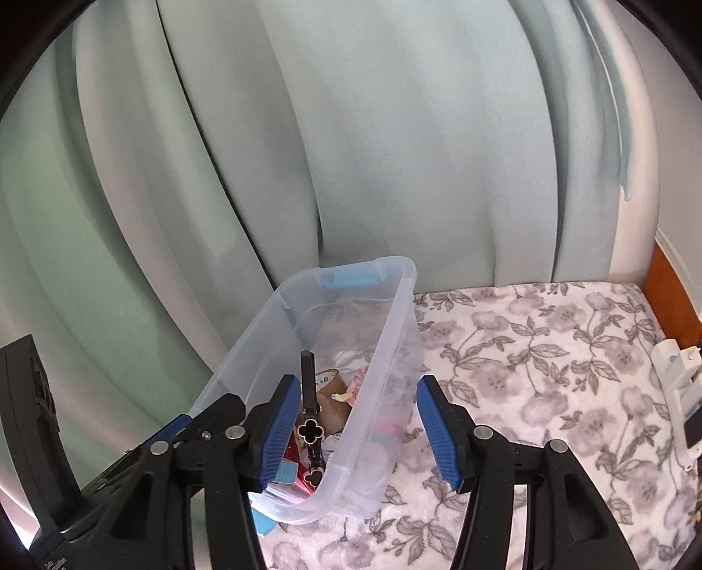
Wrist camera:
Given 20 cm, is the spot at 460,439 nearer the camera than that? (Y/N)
Y.
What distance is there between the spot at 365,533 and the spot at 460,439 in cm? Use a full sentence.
Measured in 3D, the distance from the spot at 365,533 to the spot at 460,439 is 26.6 cm.
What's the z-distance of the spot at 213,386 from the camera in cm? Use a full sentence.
The image puts the spot at 213,386 at a depth of 27.7 cm.
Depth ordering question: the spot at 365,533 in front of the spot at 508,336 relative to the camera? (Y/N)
Y.
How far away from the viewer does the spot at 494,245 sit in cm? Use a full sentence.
The camera is separated from the spot at 494,245 by 38.0 cm.
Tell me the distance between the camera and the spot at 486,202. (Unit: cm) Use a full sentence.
The z-distance from the camera to the spot at 486,202 is 33.1 cm.
